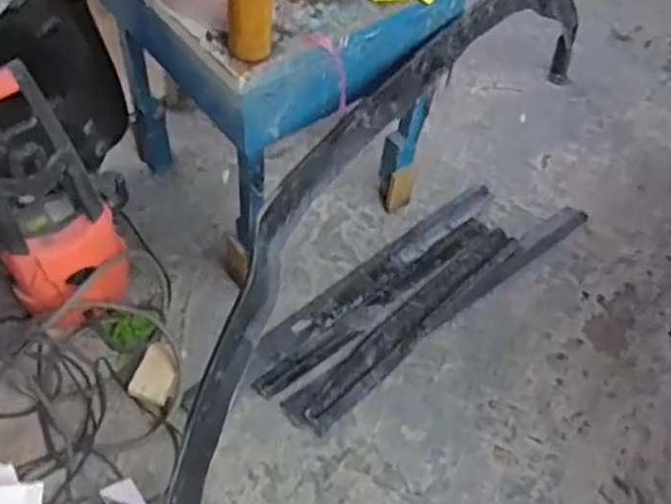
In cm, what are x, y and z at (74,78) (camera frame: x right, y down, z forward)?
(-60.8, -40.3, 162.4)

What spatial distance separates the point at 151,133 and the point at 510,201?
1.005 meters

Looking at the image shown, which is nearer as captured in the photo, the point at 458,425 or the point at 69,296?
the point at 69,296

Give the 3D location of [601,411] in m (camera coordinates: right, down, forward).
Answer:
(0.625, 0.374, 1.626)

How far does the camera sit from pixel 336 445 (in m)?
1.527

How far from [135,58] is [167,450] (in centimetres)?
92.7

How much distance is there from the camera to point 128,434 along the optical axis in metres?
1.508

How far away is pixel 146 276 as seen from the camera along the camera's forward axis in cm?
172.1

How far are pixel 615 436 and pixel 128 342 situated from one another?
114.9 cm

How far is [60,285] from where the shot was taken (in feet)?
4.642

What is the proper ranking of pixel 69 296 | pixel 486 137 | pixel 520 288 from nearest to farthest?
1. pixel 69 296
2. pixel 520 288
3. pixel 486 137

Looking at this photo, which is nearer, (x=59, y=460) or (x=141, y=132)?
(x=59, y=460)

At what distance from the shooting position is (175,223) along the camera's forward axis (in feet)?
6.099

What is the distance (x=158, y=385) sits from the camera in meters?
1.543

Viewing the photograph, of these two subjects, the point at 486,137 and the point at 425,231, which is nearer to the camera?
the point at 425,231

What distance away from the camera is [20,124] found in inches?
56.49

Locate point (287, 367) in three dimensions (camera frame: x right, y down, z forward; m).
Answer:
(-0.112, 0.268, 1.613)

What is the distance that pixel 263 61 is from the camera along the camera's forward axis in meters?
1.141

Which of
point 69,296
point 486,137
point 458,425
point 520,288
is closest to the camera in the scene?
point 69,296

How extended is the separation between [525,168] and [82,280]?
4.232 ft

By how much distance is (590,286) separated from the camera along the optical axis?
180.3 cm

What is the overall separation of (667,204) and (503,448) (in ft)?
2.997

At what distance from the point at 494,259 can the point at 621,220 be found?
42.3cm
